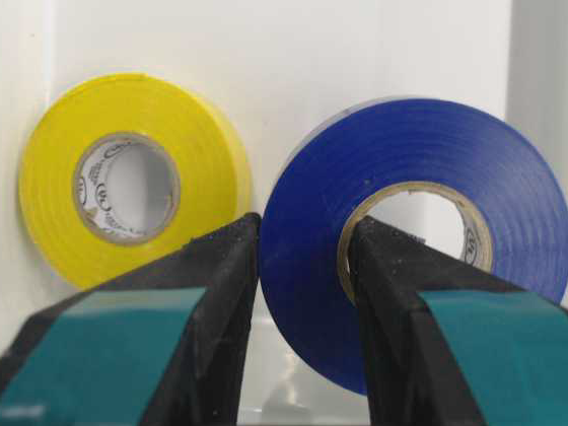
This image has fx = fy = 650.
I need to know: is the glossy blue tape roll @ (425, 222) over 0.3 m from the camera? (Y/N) N
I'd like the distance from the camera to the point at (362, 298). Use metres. Depth: 0.131 m.
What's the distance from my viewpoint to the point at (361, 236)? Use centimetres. Approximately 12.7 cm.
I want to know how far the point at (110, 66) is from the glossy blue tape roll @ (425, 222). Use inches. I'd say 4.7 in.
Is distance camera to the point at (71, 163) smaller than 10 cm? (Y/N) N
